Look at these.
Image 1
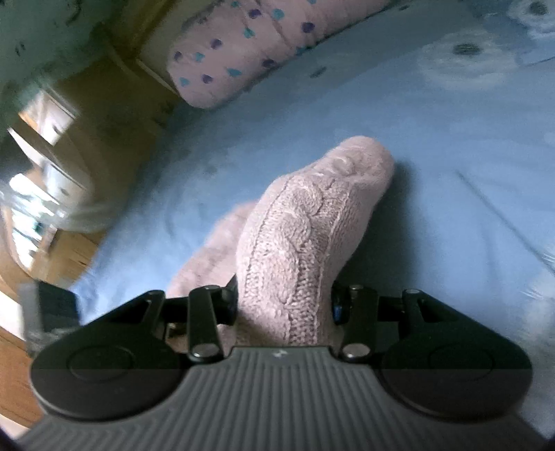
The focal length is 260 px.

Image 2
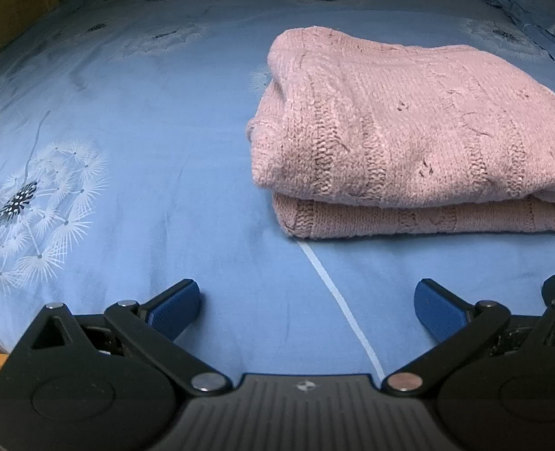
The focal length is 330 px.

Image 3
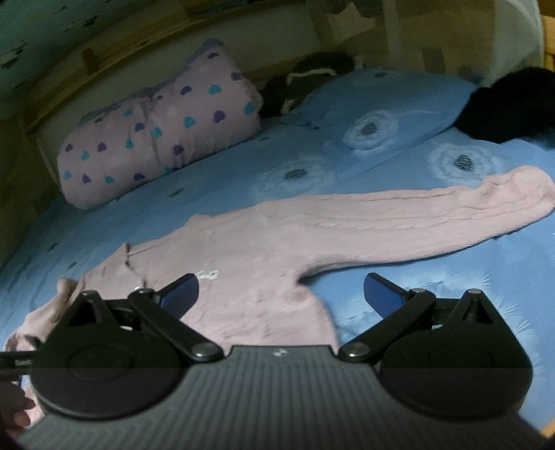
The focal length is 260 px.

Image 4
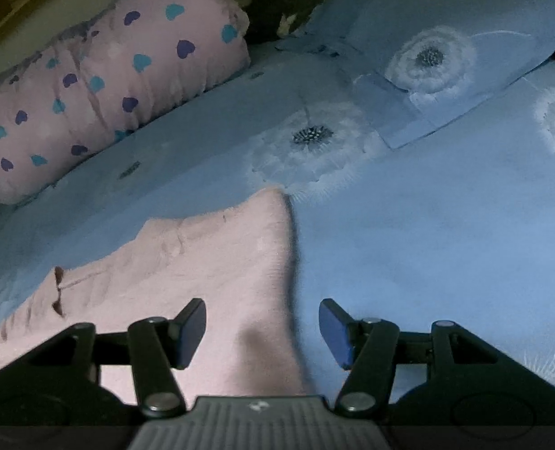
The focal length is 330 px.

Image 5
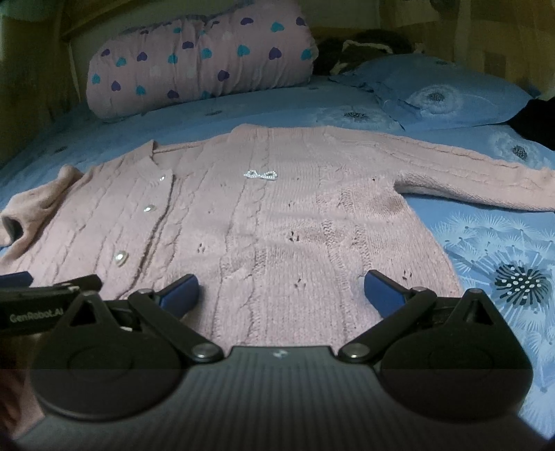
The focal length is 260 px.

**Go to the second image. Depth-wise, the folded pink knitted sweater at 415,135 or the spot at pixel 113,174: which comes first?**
The folded pink knitted sweater at 415,135

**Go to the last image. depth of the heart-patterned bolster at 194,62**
70.0 cm

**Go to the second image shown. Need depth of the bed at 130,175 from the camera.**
23.1 cm

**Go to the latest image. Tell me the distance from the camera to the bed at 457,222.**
17.7 cm

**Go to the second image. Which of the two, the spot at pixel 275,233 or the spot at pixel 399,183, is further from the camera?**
The spot at pixel 275,233

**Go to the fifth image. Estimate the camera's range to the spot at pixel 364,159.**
26.8 cm

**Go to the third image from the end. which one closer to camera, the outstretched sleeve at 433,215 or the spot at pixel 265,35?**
The outstretched sleeve at 433,215

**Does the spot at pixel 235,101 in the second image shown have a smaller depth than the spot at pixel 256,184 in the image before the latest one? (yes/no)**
Yes

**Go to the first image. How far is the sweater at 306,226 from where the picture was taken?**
11.5 cm

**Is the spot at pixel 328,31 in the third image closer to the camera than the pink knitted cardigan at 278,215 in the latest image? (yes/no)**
No

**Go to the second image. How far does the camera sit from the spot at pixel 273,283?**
16.1 cm

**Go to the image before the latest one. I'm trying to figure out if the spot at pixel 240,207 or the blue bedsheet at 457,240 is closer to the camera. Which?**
The blue bedsheet at 457,240

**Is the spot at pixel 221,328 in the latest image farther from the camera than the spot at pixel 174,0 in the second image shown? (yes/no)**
No

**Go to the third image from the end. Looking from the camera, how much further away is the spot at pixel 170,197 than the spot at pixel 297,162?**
12.7 cm

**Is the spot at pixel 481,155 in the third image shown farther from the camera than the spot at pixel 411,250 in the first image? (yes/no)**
Yes

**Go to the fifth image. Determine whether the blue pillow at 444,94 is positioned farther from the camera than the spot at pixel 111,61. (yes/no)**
No

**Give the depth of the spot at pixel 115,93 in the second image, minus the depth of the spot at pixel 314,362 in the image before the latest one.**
17.2 cm

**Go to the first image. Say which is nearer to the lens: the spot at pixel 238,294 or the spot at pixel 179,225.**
The spot at pixel 238,294

